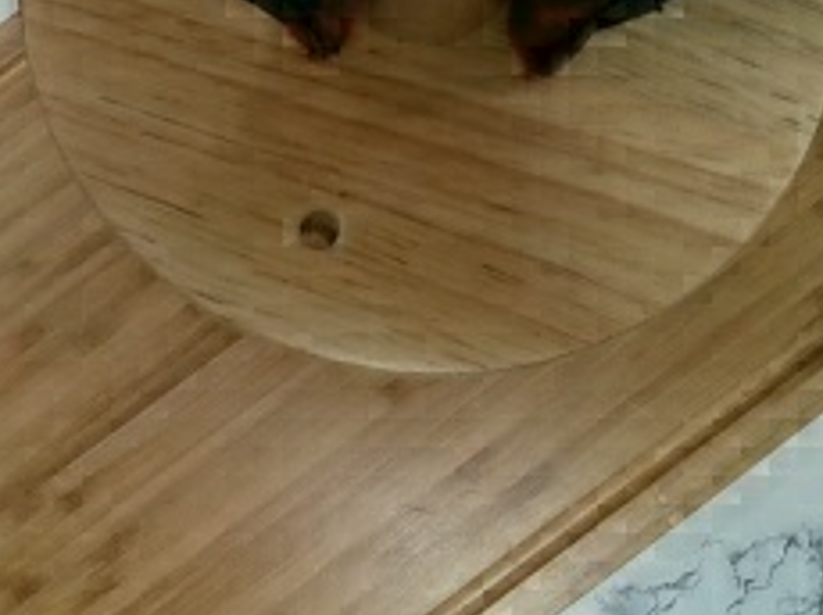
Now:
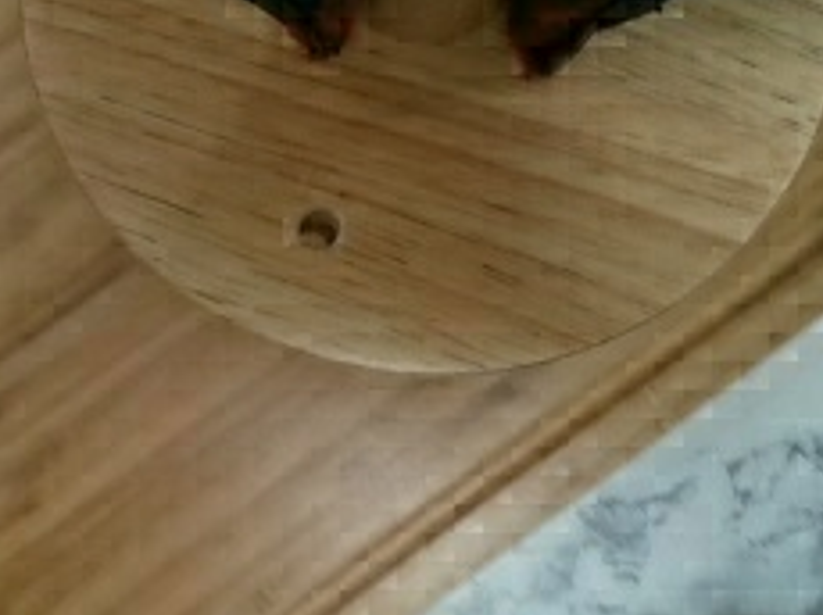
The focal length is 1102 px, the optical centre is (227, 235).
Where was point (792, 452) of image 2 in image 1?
[789, 544]
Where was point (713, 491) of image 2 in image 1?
[718, 580]
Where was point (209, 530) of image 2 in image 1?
[267, 610]
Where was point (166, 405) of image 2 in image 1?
[229, 497]
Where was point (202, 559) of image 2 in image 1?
out of view
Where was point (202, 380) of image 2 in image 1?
[260, 475]
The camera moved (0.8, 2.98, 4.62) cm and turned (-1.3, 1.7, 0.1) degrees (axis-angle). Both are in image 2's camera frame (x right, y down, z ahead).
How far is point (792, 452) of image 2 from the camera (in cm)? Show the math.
Same point in image 1: (789, 544)
Lens distortion: small
Corrected for the turn = (789, 544) rotated by (1.3, -1.7, -0.1) degrees = (746, 512)
Disparity in y = 512 - 452 = 60 px
Pixels from centre = 512 - 235 = 277 px
Depth = (focal length · move down - pixels from centre · move ahead) / disparity = (1102 · 2.98 - 277 · 4.62) / 60 = (3283.96 - 1279.74) / 60 = 2004.22 / 60 = 33.4 cm
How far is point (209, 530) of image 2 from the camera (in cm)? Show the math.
Same point in image 1: (267, 610)
Lens distortion: small
Corrected for the turn = (267, 610) rotated by (1.3, -1.7, -0.1) degrees = (235, 582)
Disparity in y = 582 - 530 = 52 px
Pixels from centre = 582 - 235 = 347 px
Depth = (focal length · move down - pixels from centre · move ahead) / disparity = (1102 · 2.98 - 347 · 4.62) / 52 = (3283.96 - 1603.14) / 52 = 1680.82 / 52 = 32.3 cm
